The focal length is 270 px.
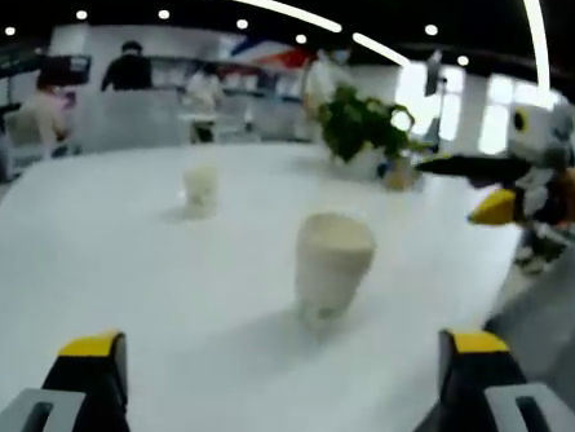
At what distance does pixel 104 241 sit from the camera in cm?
35.5

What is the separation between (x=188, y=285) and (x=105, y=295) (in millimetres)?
103

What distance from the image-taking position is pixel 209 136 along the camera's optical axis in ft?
9.149

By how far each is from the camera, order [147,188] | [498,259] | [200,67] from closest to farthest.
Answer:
[498,259] < [147,188] < [200,67]

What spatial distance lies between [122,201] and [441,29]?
526.3 centimetres

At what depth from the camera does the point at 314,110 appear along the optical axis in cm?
160.0

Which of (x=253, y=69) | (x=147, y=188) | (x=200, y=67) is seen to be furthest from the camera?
(x=253, y=69)

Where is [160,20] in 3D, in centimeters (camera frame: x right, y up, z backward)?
(-226.5, 360.5, -370.1)

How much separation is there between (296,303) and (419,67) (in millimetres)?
6160

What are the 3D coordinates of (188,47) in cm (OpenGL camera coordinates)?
(-182.8, 317.8, -422.6)

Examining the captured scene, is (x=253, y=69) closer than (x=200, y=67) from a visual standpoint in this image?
No

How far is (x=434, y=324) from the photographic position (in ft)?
0.928

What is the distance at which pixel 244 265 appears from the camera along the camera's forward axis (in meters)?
0.361

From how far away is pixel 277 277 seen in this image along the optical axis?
1.139 ft

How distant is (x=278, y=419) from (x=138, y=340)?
14.6 centimetres

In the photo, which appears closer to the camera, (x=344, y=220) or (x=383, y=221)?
(x=344, y=220)

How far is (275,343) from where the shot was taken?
0.244 metres

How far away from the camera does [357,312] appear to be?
0.978ft

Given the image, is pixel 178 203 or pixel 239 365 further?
pixel 178 203

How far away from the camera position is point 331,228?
24.8 centimetres

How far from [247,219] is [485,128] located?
550.5cm

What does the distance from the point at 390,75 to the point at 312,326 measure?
640.1 centimetres

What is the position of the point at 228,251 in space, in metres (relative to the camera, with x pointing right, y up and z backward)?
(-0.085, -0.051, -0.388)
